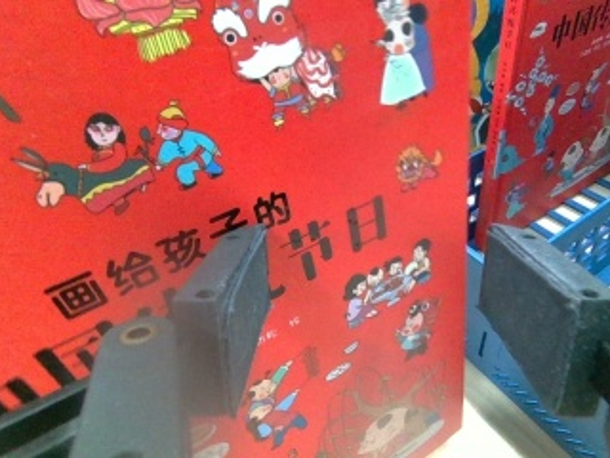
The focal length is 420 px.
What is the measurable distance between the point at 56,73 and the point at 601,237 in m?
0.284

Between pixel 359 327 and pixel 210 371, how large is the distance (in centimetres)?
9.4

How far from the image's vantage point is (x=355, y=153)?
12.6 centimetres

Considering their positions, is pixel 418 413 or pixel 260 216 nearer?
pixel 260 216

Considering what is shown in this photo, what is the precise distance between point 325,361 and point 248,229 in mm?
67

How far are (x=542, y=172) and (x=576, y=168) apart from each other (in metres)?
0.052

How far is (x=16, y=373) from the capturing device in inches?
4.13

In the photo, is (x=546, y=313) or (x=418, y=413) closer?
(x=546, y=313)

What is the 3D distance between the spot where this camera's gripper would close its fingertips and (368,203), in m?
0.028

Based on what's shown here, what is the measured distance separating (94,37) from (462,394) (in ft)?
0.700

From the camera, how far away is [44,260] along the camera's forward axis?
101 mm

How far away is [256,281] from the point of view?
8.9 cm

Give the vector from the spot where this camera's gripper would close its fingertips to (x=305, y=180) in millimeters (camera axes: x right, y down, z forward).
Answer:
(-18, -21, 11)

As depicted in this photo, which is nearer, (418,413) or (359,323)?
(359,323)

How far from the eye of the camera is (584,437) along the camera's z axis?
0.624ft

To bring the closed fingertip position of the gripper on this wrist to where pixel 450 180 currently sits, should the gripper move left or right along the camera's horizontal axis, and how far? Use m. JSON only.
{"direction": "right", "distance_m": 0.035}

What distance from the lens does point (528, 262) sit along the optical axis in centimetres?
8.1

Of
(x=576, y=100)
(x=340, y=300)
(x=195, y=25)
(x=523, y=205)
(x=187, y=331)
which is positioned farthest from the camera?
(x=523, y=205)

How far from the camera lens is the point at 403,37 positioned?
0.116 meters

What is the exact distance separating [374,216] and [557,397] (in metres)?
0.079

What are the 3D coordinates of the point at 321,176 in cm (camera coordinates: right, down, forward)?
(0.5, -1.6, 12.4)

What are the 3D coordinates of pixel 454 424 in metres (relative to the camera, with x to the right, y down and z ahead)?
(0.081, 0.106, 0.217)

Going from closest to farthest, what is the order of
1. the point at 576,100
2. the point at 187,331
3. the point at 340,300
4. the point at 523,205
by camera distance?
the point at 187,331 < the point at 340,300 < the point at 576,100 < the point at 523,205

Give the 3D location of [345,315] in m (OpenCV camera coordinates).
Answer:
(0.015, 0.032, 0.151)

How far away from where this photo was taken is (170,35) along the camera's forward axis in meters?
0.093

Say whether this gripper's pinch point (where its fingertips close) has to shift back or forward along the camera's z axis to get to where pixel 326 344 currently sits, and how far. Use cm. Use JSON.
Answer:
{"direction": "forward", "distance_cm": 4.2}

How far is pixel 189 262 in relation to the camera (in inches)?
4.59
